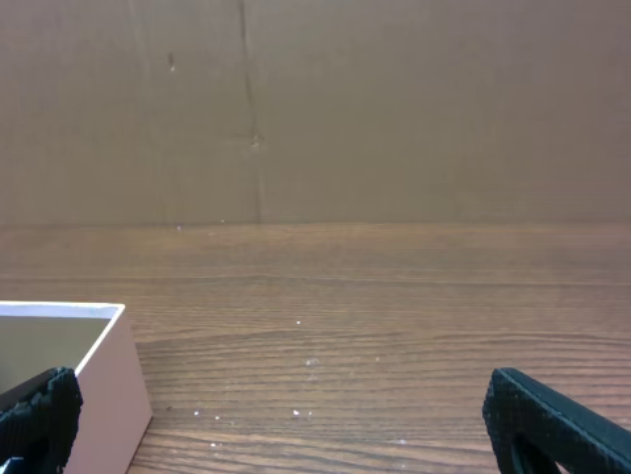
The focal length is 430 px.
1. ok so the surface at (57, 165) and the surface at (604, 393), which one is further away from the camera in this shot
surface at (57, 165)
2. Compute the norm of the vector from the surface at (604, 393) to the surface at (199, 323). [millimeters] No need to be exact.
346
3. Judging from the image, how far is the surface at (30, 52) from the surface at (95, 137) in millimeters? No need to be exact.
133
